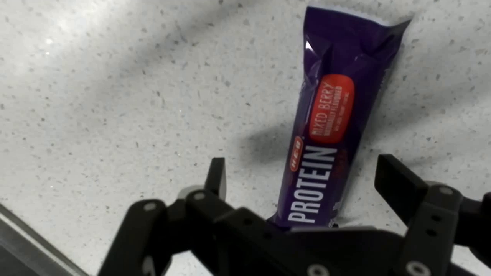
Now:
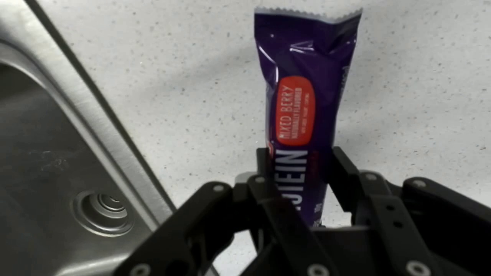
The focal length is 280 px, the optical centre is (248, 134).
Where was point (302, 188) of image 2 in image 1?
moved
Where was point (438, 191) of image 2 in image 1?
on the gripper
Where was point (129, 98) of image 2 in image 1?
[53, 223]
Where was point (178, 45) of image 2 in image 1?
[84, 164]
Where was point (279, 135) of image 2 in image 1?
moved
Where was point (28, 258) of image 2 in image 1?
out of view
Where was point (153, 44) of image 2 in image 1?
[55, 167]
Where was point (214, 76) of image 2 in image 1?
[136, 190]
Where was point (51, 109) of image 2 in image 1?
hidden
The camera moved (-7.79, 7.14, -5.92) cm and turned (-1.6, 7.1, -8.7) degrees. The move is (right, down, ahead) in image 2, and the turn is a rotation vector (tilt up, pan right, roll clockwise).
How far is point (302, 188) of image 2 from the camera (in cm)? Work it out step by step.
Same point in image 1: it moved, so can't triangulate
Depth by eye: about 15.6 cm
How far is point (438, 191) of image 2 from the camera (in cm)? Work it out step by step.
Same point in image 1: it moves with the camera, so can't triangulate
Depth by eye: about 11.3 cm
